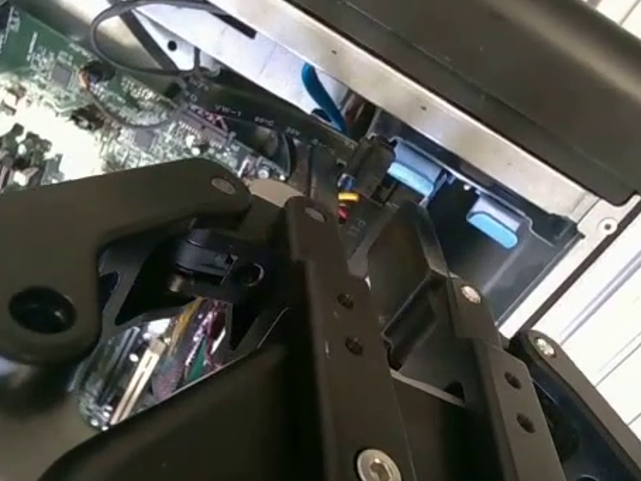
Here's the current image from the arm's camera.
Measured from the camera, point 144,114 is 33.2 centimetres away.
Point 496,86 lies at roughly 14.3 centimetres from the camera.
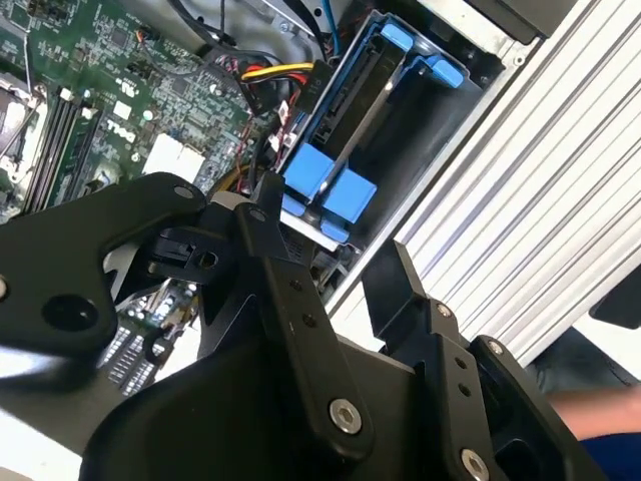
Measured from the camera, point 239,139 is 35.6 centimetres away.
Point 155,278 lies at roughly 9.8 centimetres from the camera.
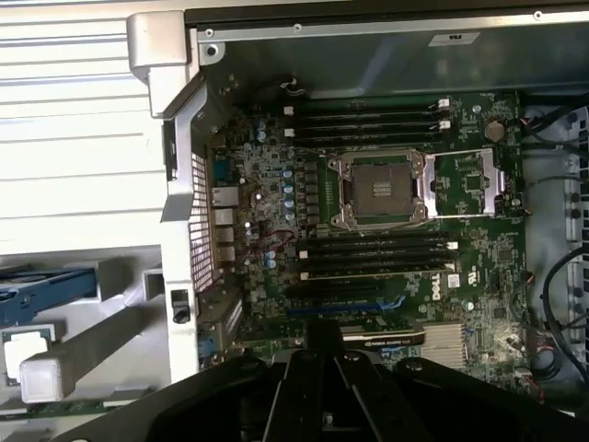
Measured from the camera, point 211,337 is 24.6 centimetres away.
Point 407,194 lies at roughly 35.4 centimetres from the camera.
